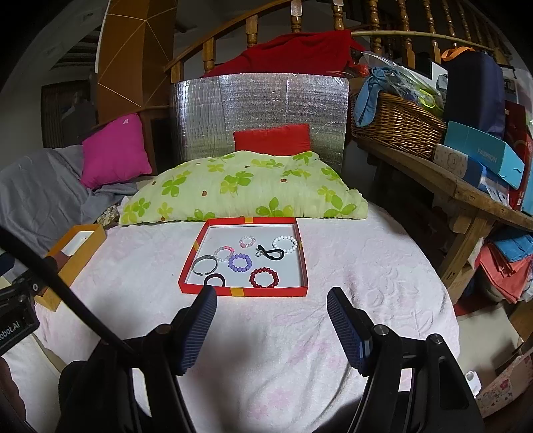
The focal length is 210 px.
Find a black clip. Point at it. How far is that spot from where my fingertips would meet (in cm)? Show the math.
Where the fingertips would meet: pixel (271, 291), depth ≈ 12.9 cm
Black clip: pixel (260, 248), depth ≈ 51.9 cm
Forward = object depth - fingertip depth = 51.9 - 12.9 = 39.0 cm
Right of the fingertips ≈ -2.7 cm
Down from the fingertips ≈ 0.0 cm
Total distance = √(forward² + right² + down²) = √(39.0² + (-2.7)² + 0.0²) = 39.1 cm
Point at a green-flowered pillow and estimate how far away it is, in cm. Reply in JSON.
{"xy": [243, 182], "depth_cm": 64.6}
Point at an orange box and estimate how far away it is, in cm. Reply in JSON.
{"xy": [95, 238], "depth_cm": 51.8}
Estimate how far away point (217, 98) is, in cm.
93.8
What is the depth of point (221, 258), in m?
0.48
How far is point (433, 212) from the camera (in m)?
0.71
